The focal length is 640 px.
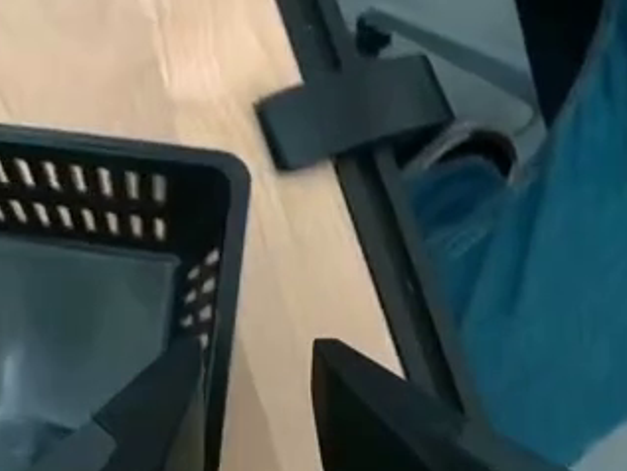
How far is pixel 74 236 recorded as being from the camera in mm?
175

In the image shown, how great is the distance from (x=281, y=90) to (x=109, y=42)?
0.06 metres

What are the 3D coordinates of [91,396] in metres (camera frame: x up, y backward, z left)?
(-0.047, -0.176, 0.064)

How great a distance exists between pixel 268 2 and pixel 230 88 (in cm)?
3.5

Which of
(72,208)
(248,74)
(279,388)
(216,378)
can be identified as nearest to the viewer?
(216,378)

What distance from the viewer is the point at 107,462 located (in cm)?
6.1

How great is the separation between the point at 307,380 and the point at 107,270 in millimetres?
70

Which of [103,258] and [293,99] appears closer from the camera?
[103,258]

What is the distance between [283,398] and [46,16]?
0.488ft

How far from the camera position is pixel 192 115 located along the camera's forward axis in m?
0.21

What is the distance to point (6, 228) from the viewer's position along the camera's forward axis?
172 mm

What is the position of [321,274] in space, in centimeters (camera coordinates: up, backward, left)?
(-1.2, -20.7, -0.2)

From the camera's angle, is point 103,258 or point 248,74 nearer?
point 103,258

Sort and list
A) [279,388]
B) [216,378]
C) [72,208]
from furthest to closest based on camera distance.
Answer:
[279,388] → [72,208] → [216,378]

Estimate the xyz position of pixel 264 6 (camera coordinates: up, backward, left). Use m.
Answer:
(0.079, -0.225, 0.018)

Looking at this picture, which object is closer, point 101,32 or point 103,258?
point 103,258

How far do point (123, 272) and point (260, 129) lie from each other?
6.8 centimetres

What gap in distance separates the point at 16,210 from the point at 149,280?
4.2cm

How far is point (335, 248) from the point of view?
0.21m

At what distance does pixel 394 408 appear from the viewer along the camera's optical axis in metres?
0.08

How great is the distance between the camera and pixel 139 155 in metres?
0.14

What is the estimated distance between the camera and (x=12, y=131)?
13.5 centimetres

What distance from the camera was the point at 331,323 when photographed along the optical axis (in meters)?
0.20
